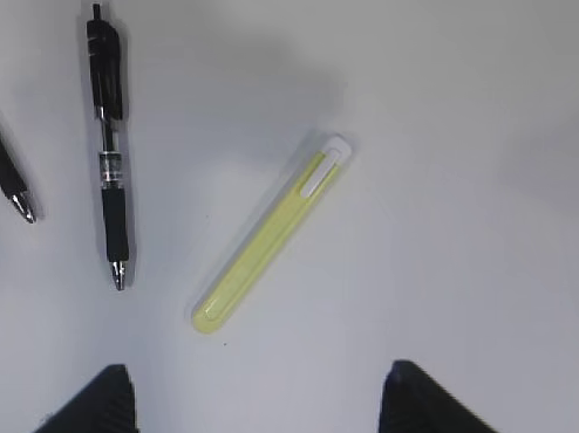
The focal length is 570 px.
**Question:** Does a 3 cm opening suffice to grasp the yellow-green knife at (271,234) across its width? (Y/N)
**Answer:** Y

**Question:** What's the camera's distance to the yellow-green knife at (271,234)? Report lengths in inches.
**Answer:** About 12.1 in

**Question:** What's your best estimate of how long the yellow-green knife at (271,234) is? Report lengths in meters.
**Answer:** About 0.128 m

